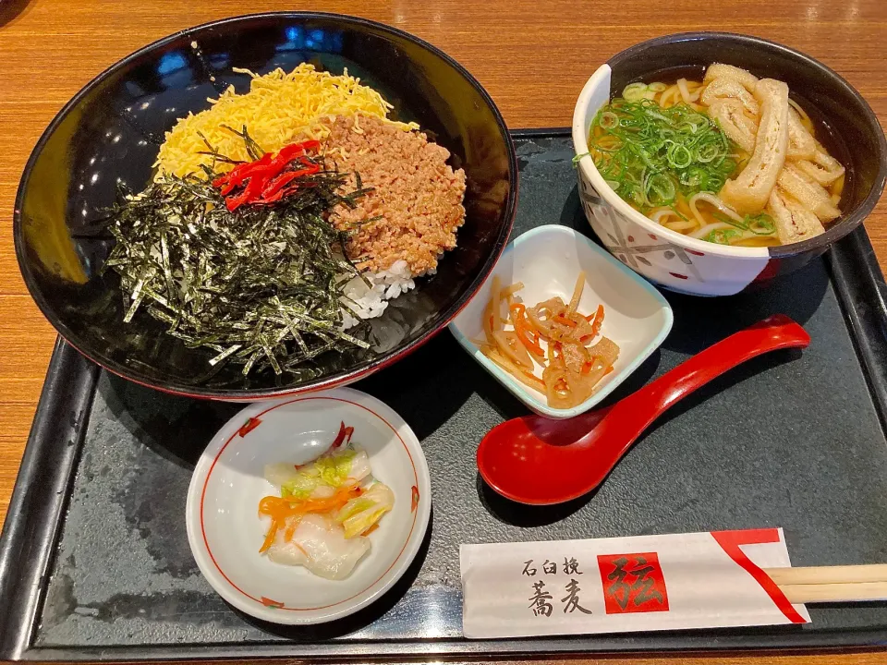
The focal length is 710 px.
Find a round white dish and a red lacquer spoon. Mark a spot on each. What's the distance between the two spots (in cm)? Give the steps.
Round white dish: pixel (248, 484), depth ≈ 29.4 cm
Red lacquer spoon: pixel (613, 428), depth ≈ 30.7 cm
Gap in the image plane ≈ 15.6 cm
Depth gap = 30.7 − 29.4 = 1.3 cm
Total distance = √(gap in the image plane² + depth gap²) = √(15.6² + 1.3²) = 15.7 cm
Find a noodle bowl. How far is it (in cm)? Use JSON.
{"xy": [719, 158], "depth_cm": 33.0}
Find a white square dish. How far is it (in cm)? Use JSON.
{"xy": [559, 276], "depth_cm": 34.8}
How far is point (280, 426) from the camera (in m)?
0.302
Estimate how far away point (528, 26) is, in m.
0.461
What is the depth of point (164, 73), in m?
0.354
